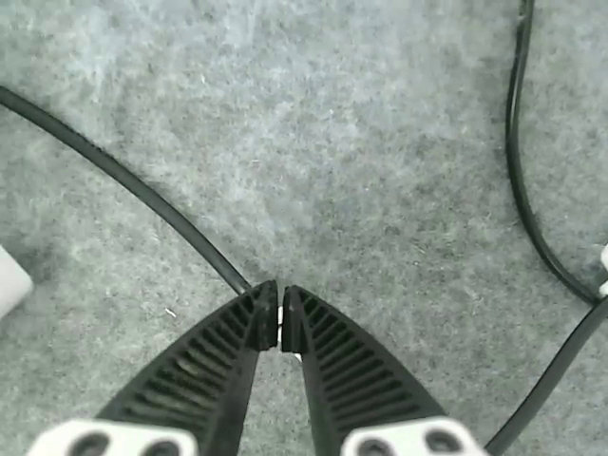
Prompt: Give me the depth of the spot at pixel (211,199).
Response: It's 14.8 cm away.

Prompt: For my depth test, please say which of the spot at pixel (505,197) and the spot at pixel (326,373) is the farther object.
Response: I'd go with the spot at pixel (505,197).

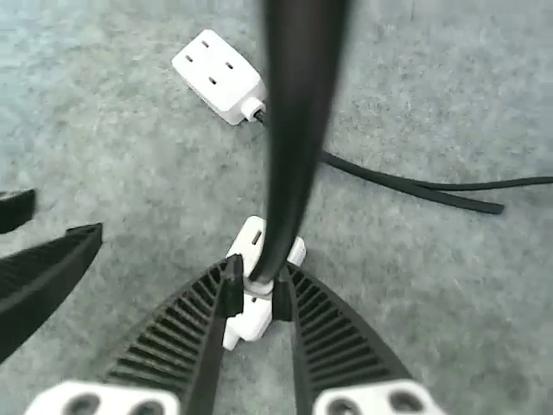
Prompt: Give me the depth of the spot at pixel (393,250).
Response: It's 18.5 cm away.

Prompt: For my depth test, please say which of the spot at pixel (409,48) and the spot at pixel (43,346) is the farther object.
Response: I'd go with the spot at pixel (409,48).

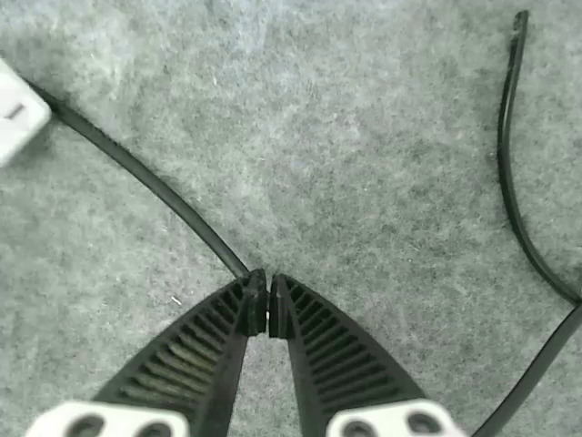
Prompt: Give me the depth of the spot at pixel (191,419).
Response: It's 7.7 cm away.

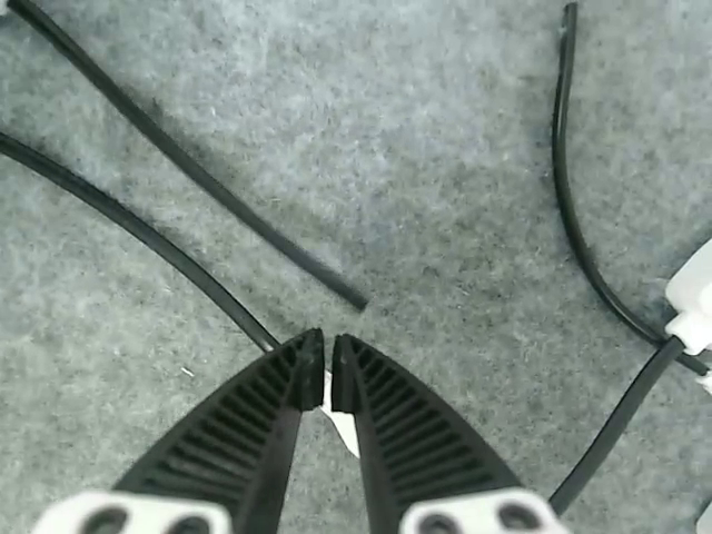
Prompt: Give me the depth of the spot at pixel (589,121).
Response: It's 15.7 cm away.

